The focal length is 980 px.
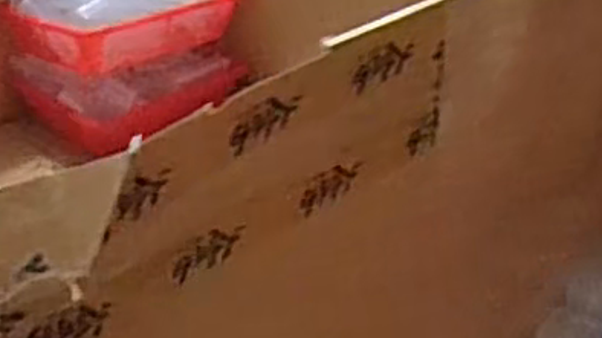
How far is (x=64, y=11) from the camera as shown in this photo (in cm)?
129.2

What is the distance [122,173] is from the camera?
1.658 feet

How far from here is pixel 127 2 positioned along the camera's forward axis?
127.9 cm

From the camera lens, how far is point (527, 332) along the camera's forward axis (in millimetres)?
1065

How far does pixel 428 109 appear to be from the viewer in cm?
70.3

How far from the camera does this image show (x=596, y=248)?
109.8cm

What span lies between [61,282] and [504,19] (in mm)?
414

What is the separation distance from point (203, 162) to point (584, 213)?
632mm

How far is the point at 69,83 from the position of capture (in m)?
1.302

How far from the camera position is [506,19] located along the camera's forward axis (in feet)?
2.503

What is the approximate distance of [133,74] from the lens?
133.7 centimetres

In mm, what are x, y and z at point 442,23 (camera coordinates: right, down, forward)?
(94, -98, 679)

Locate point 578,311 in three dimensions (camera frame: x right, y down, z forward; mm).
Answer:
(284, 147, 1062)

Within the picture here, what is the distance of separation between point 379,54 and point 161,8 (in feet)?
2.362

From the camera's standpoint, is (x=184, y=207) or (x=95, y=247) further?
(x=184, y=207)

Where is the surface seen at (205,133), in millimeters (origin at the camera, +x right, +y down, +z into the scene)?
(-54, -20, 547)

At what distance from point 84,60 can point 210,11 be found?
19.8 centimetres

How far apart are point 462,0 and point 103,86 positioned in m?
0.701

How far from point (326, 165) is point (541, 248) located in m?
0.477
